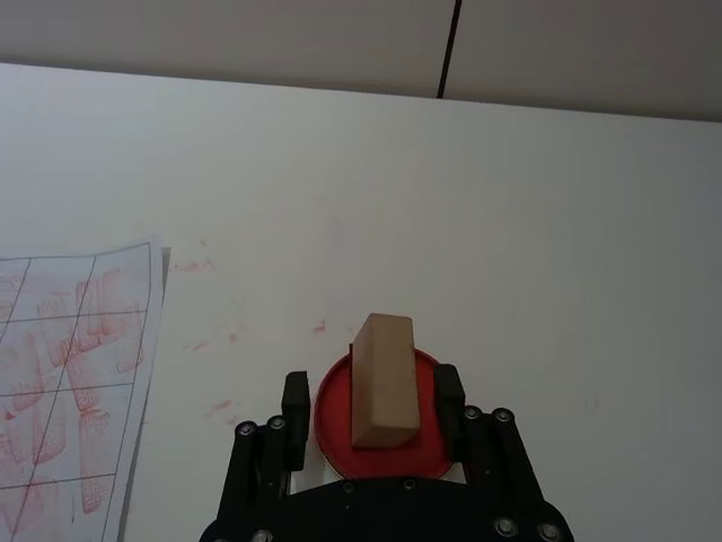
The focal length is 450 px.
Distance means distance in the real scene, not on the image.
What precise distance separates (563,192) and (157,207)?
272 mm

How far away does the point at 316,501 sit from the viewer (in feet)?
0.348

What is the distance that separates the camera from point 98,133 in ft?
0.980

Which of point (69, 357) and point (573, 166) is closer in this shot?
point (69, 357)

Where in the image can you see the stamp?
[381,382]

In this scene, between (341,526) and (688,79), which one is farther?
(688,79)

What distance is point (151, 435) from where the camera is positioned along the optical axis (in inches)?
8.09

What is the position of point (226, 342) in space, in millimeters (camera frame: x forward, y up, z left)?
(233, -38, 72)

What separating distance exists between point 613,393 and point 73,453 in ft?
0.881

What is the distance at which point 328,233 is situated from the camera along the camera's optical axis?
274mm

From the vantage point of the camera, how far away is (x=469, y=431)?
14.4 centimetres

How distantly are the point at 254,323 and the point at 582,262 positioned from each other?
0.668 feet

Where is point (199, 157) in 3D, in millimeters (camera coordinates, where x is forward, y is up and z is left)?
(296, 76, 110)

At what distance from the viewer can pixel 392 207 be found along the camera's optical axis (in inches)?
11.38

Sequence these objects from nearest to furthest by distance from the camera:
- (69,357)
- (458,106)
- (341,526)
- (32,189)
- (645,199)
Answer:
1. (341,526)
2. (69,357)
3. (32,189)
4. (645,199)
5. (458,106)

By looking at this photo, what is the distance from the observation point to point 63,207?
0.266 metres

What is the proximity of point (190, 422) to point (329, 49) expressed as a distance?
300 millimetres

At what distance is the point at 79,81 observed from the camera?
32.8 cm
